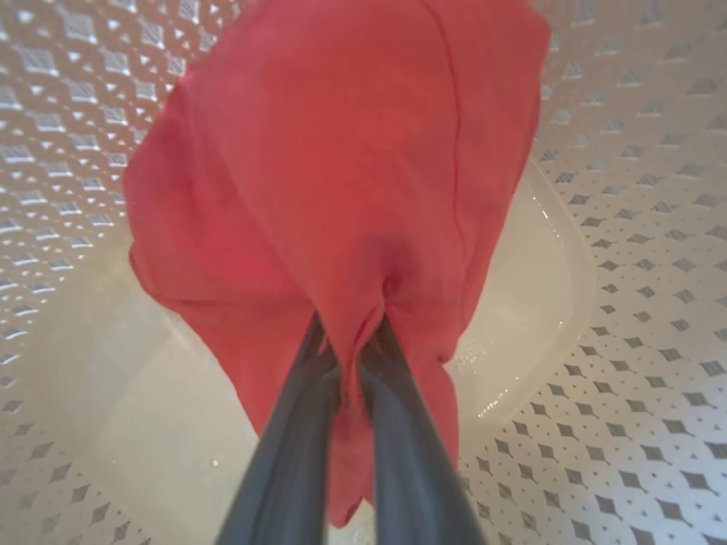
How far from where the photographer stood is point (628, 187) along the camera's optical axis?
0.124 meters

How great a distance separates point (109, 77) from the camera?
3.50 inches

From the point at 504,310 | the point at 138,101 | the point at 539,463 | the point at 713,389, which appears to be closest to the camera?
the point at 138,101

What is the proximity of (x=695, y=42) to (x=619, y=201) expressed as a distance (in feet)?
0.192

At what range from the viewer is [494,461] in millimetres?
175

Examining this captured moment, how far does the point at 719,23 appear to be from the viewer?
0.076m

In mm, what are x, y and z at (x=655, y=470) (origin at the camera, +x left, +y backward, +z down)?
(-103, -129, 70)

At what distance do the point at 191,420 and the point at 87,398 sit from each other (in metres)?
0.047

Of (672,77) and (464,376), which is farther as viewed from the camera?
(464,376)

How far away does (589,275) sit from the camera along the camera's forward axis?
164 millimetres

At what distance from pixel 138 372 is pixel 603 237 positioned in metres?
0.209

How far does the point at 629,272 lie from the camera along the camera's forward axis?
0.144 meters

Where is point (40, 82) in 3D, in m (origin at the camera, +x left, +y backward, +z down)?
(0.072, -0.078, -0.042)

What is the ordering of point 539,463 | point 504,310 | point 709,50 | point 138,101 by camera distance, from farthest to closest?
point 504,310 > point 539,463 > point 138,101 > point 709,50

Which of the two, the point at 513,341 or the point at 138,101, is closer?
the point at 138,101

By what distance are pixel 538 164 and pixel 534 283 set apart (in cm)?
6.0

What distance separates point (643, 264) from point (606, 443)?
72 millimetres

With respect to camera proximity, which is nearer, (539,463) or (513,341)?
(539,463)

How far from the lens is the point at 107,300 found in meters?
0.160

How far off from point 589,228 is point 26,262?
20.8 centimetres

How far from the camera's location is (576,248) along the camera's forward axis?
163mm

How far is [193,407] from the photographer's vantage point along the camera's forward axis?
173 mm

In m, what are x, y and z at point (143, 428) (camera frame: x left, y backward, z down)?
(0.102, -0.171, 0.073)
